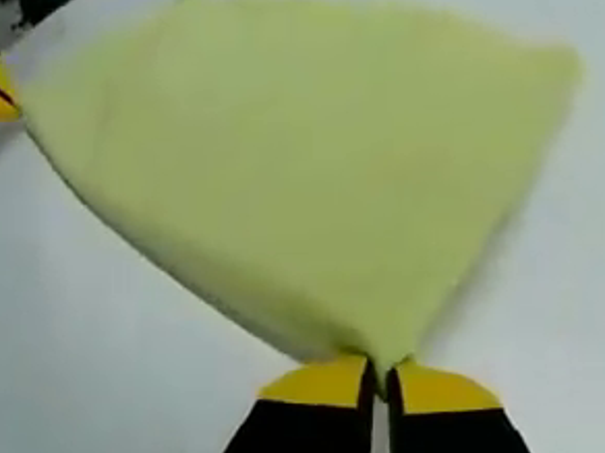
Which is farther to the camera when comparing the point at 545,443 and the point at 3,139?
the point at 3,139

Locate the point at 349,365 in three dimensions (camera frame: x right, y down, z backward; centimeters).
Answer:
(1.1, 3.6, -10.8)

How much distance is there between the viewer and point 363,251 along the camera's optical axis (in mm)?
152

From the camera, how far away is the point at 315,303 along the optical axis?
0.476 feet

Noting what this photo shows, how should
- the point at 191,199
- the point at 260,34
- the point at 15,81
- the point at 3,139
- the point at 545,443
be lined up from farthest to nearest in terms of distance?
the point at 15,81
the point at 3,139
the point at 260,34
the point at 191,199
the point at 545,443

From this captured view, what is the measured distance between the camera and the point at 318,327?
0.14 meters

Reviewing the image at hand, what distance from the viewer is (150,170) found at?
0.694 feet

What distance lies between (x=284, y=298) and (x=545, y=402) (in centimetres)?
9.3

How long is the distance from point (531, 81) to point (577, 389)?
0.15 m

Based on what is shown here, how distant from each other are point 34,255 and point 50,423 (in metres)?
0.10

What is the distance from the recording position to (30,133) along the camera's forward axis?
0.30m

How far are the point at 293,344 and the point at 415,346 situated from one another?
4.1 cm

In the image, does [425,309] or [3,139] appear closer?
[425,309]

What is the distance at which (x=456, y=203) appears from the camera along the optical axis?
15.3cm

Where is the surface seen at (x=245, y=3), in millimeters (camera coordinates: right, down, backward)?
(-50, -172, -309)

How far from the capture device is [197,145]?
0.694 feet

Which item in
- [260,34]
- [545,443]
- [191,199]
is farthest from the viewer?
[260,34]

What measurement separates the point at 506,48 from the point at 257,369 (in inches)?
7.83

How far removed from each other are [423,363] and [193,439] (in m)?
0.08

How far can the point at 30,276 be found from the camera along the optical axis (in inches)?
8.12

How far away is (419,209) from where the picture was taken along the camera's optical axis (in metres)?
0.15

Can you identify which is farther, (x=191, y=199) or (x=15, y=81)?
(x=15, y=81)

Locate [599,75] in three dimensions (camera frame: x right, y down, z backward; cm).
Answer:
(16.0, -7.9, -18.7)
